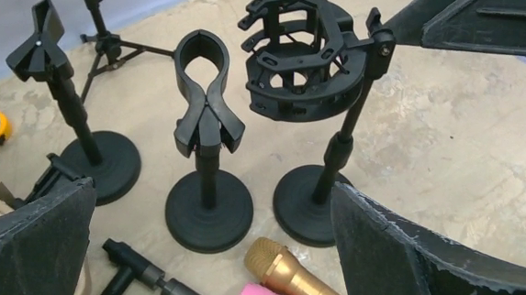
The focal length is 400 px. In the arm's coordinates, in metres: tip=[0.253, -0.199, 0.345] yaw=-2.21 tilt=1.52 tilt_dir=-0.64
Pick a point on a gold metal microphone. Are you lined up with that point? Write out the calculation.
Gold metal microphone: pixel (273, 264)
Spot straight below the gripper: below the picture
Offset right in the picture ~ 0.051 m
Offset up in the picture ~ 0.072 m
Picture right, in the arm's axes = (cos(yaw), sin(yaw)) = (cos(-2.21), sin(-2.21)) = (-0.597, -0.803)
Picture up, in the arm's axes = (-sin(yaw), cos(yaw)) = (0.803, -0.597)
Move = offset right * picture right + offset up * picture up = 0.051 * (-0.597, -0.803) + 0.072 * (0.803, -0.597) = (0.027, -0.084) m
Target = tip + move = (0.253, -0.199) + (0.027, -0.084) = (0.280, -0.283) m
Length of the move = sqrt(0.027**2 + (-0.084)**2) = 0.088 m
Lined up (within 0.02 m)? 0.088 >= 0.02, so no
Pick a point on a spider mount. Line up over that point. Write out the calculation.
Spider mount: pixel (324, 60)
Spot straight below the gripper: below the picture
Offset right in the picture ~ 0.068 m
Offset up in the picture ~ 0.122 m
Picture right, in the arm's axes = (cos(yaw), sin(yaw)) = (cos(-2.21), sin(-2.21)) = (-0.597, -0.803)
Picture up, in the arm's axes = (-sin(yaw), cos(yaw)) = (0.803, -0.597)
Move = offset right * picture right + offset up * picture up = 0.068 * (-0.597, -0.803) + 0.122 * (0.803, -0.597) = (0.057, -0.127) m
Target = tip + move = (0.253, -0.199) + (0.057, -0.127) = (0.310, -0.326) m
Length of the move = sqrt(0.057**2 + (-0.127)**2) = 0.139 m
Lined up before moving (within 0.02 m)? 0.139 >= 0.02, so no
